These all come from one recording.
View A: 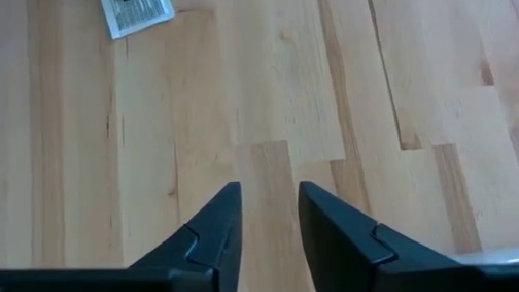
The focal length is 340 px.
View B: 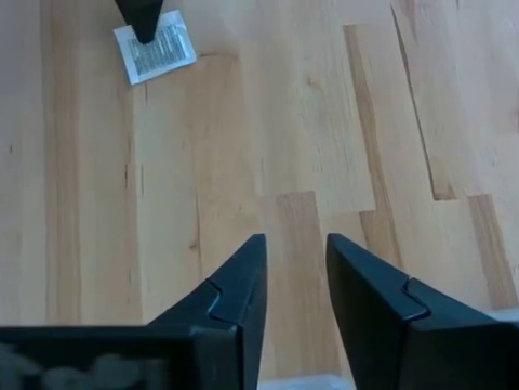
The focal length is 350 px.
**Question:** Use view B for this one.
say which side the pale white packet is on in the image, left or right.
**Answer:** left

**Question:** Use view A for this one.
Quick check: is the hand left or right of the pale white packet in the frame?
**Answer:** right

